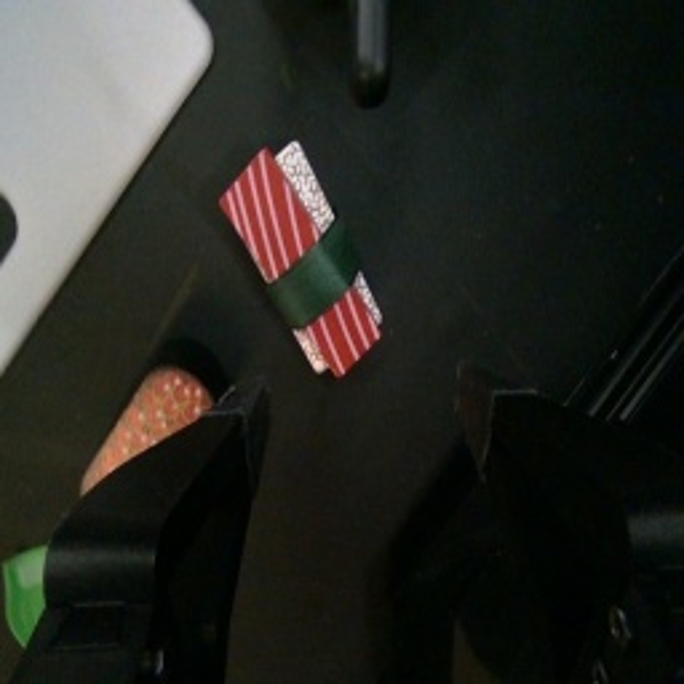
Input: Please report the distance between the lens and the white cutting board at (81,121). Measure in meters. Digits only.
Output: 0.175
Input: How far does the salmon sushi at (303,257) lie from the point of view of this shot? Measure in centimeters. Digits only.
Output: 16.8
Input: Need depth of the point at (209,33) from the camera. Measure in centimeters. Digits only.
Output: 17.7
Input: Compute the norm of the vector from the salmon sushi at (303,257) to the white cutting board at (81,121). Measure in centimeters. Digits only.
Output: 10.4
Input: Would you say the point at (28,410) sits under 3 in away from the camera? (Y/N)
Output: N
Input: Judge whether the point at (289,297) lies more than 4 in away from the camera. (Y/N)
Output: Y
